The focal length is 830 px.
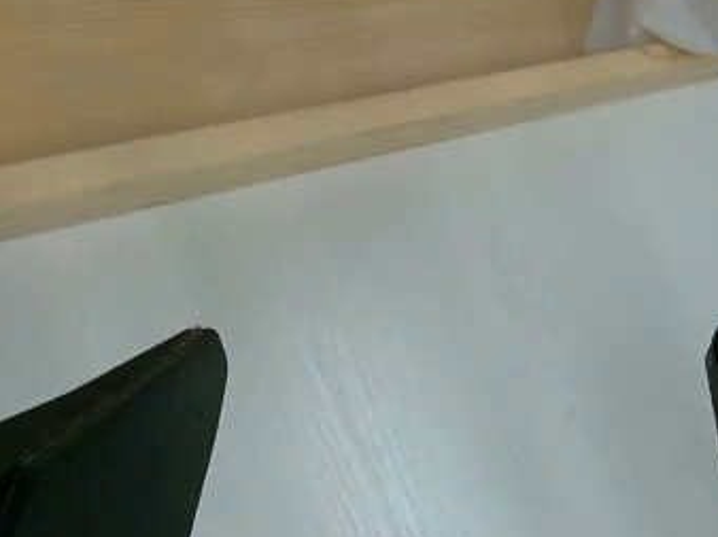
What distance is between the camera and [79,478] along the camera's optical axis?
0.102 m

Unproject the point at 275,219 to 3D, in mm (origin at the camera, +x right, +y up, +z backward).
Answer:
(-38, 23, -391)

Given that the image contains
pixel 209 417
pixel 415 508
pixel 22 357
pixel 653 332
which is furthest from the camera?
pixel 653 332

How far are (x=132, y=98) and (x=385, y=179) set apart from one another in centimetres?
12.4

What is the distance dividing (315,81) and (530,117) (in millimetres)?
122

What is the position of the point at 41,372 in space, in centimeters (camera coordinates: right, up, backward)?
(-12.3, -4.0, -34.1)

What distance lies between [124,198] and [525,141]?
22.5 centimetres

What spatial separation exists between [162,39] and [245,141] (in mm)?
82

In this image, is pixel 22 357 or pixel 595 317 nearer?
pixel 22 357

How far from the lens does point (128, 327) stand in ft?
1.170

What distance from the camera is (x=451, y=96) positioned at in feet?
1.257

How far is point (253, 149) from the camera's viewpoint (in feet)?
1.116

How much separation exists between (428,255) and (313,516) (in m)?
0.136

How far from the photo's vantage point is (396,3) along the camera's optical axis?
1.441 feet

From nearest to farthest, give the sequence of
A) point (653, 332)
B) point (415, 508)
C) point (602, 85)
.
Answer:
point (415, 508), point (602, 85), point (653, 332)

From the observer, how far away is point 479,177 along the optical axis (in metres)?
0.442

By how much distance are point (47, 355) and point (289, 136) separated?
129 millimetres

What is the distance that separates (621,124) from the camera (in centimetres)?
49.1

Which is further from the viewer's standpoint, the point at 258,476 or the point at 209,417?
the point at 258,476

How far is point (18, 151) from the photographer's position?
35.1 cm

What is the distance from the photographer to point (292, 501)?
1.209 ft

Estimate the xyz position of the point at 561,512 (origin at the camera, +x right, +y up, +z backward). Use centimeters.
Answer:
(10.4, -12.5, -42.0)
